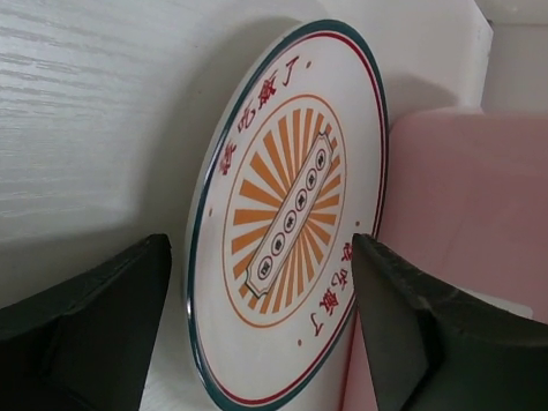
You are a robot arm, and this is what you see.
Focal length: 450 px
Between the dish rack located at 501,245 and the white table located at 52,38, the one that lies farther from the camera is the dish rack.
Between the spot at 363,278 and the spot at 398,169, the one that lies farther from the camera is the spot at 398,169.
Between the spot at 95,360 and the spot at 190,73, the one that lies farther from the camera is the spot at 190,73.
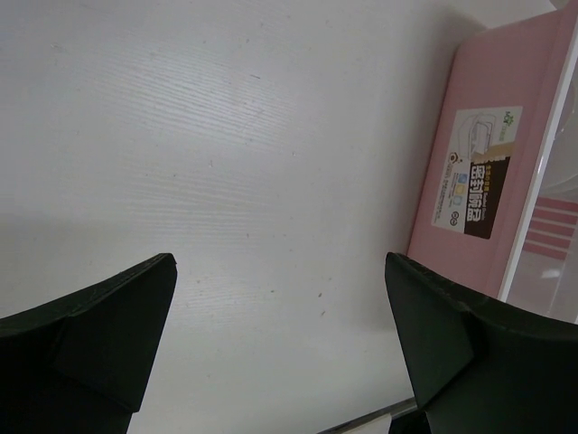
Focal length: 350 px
Between the spot at 65,137 and the spot at 380,153, the one that lies farther from the camera is the spot at 380,153.
